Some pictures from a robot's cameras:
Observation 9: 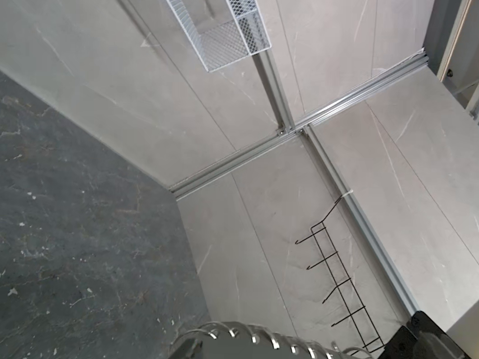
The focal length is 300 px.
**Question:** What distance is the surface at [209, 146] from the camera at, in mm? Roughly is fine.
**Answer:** Maybe 958 millimetres.

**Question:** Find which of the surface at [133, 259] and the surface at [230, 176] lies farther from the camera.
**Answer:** The surface at [230, 176] is the more distant one.

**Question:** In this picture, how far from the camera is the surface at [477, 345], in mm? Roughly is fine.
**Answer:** Maybe 209 millimetres.

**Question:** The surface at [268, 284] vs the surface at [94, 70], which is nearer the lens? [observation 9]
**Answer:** That's the surface at [94, 70].

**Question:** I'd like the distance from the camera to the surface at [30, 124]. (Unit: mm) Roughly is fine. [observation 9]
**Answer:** Close to 584 millimetres.

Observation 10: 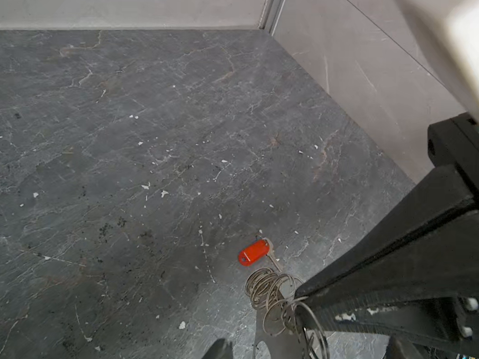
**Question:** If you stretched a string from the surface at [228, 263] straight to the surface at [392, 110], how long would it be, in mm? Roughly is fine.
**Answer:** Estimated: 555 millimetres.

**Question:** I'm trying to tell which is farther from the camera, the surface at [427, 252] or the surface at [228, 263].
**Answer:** Probably the surface at [228, 263].

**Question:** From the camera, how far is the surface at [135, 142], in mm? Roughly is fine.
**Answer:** Estimated at 496 millimetres.

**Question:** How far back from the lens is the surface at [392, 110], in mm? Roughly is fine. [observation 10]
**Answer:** Its depth is about 698 millimetres.

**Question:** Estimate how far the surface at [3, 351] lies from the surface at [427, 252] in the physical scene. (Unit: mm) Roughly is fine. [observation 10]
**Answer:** ~365 millimetres

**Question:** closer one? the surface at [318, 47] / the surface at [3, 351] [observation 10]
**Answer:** Pretty sure it's the surface at [3, 351].

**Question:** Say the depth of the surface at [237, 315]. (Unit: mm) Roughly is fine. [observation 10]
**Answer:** About 374 millimetres from the camera.

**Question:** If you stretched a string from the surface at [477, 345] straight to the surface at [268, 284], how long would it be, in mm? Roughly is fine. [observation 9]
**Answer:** Just about 679 millimetres.

